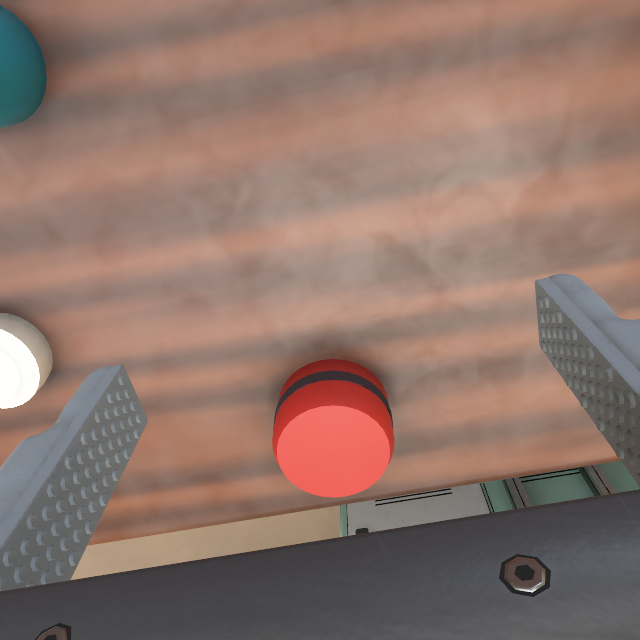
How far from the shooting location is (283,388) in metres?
0.358

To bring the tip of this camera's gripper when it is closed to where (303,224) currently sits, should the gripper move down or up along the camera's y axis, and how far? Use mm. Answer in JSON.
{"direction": "up", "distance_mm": 64}

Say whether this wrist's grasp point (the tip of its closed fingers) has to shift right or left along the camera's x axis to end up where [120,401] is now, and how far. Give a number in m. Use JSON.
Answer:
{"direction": "left", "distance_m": 0.055}

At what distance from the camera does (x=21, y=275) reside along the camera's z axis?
1.101ft

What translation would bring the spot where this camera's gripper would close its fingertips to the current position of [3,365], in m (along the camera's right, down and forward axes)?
(-0.189, 0.017, 0.179)

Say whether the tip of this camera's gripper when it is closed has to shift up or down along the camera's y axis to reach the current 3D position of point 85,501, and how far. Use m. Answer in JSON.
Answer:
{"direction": "down", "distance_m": 0.031}

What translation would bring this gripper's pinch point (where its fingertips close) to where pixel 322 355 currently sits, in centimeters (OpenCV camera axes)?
(-0.1, 1.3, 20.2)

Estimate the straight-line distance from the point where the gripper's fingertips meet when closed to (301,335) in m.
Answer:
0.197

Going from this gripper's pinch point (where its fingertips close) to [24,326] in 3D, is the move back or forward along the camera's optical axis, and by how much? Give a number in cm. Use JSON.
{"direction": "forward", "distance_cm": 19.0}

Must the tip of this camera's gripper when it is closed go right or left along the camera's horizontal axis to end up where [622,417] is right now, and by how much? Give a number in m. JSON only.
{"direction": "right", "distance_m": 0.053}

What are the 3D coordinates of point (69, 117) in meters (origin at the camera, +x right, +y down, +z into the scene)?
(-0.133, -0.108, 0.298)

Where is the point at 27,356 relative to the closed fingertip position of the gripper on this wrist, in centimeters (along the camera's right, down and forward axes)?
(-17.7, 1.2, 18.2)

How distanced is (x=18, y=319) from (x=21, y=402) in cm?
5.2

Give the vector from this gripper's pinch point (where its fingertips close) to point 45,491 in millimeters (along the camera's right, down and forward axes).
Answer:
(-57, 25, -41)

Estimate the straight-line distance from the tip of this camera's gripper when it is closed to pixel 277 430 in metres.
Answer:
0.184

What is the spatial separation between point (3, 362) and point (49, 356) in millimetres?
28

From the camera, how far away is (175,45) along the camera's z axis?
0.283 m

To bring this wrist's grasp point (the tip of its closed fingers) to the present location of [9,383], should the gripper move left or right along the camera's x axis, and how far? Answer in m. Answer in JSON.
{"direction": "left", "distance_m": 0.189}

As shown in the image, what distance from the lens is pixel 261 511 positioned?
1.341 feet

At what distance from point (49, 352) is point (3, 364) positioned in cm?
2.8
